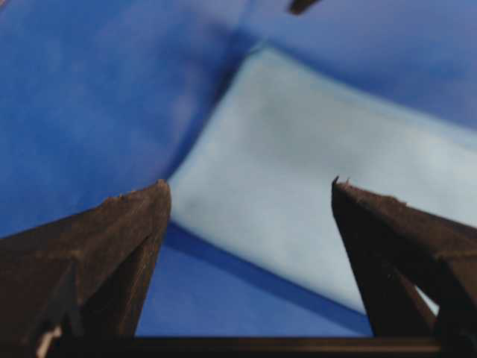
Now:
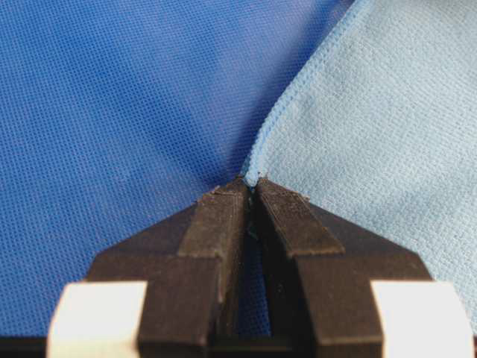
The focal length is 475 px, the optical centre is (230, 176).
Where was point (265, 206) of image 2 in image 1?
on the gripper
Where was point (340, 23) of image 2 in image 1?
[207, 124]
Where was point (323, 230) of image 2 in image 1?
on the gripper
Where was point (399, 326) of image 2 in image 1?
on the gripper
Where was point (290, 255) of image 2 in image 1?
on the gripper
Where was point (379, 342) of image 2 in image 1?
on the gripper
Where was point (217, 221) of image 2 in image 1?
on the gripper
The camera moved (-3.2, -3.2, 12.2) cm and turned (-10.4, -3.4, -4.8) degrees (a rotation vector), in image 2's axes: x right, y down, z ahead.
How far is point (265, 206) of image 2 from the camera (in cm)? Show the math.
Match in image 1: it moves with the camera, so can't triangulate
Estimated depth ≈ 12.6 cm
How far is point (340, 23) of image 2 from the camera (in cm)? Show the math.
Match in image 1: (207, 124)
Lens distortion: small
With the camera's turn undone = (207, 124) rotated by (10.4, 3.4, 4.8) degrees = (243, 33)
Disparity in x = 243 − 340 = -97 px
Pixels from centre = 243 − 230 = 13 px
Depth = (focal length × move right − pixels from centre × move ahead) / disparity = (475 × (-3.2) − 13 × 12.2) / (-97) = (-1520 − 158.6) / (-97) = -1678.6 / (-97) = 17.3 cm
